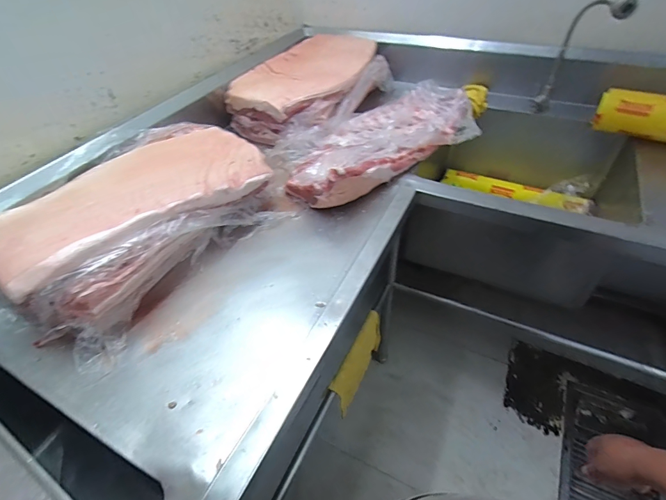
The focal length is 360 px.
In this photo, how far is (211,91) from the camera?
1.113m

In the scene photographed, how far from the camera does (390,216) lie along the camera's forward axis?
807 mm

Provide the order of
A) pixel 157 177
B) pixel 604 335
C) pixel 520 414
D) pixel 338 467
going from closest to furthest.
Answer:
pixel 157 177 → pixel 338 467 → pixel 520 414 → pixel 604 335

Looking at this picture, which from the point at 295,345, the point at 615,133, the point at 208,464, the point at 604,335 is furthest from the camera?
the point at 604,335

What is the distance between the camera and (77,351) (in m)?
0.589

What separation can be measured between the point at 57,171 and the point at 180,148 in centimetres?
25.5

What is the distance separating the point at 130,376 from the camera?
58.2 centimetres

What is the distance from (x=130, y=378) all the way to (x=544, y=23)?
1.307 metres

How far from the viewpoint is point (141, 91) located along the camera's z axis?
3.015 ft

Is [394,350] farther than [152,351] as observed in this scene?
Yes

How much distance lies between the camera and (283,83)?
107.9 cm

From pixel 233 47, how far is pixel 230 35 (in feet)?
0.107

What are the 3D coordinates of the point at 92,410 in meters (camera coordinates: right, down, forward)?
(-0.367, 0.245, 0.537)

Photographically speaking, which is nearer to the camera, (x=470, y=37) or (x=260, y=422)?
(x=260, y=422)

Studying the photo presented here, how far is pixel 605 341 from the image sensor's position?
67.62 inches

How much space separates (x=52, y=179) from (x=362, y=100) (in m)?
0.863

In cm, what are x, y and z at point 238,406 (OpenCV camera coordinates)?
(-14.0, 23.1, 52.7)

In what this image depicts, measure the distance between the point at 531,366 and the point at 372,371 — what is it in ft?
2.158

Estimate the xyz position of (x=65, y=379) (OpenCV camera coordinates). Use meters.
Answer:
(-0.436, 0.212, 0.574)

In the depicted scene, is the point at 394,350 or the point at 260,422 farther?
the point at 394,350

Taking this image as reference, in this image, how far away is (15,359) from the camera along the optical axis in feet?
1.966

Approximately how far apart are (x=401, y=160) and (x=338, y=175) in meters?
0.216

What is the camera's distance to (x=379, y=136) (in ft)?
3.292
